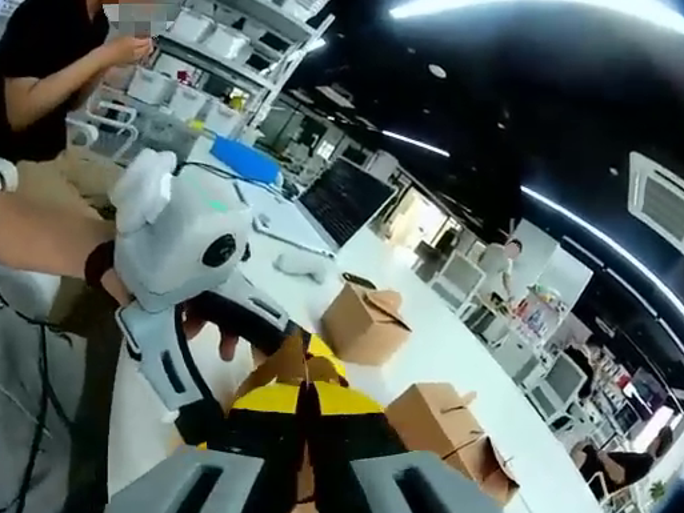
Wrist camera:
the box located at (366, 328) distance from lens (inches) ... 14.5
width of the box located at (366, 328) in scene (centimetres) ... 14.2
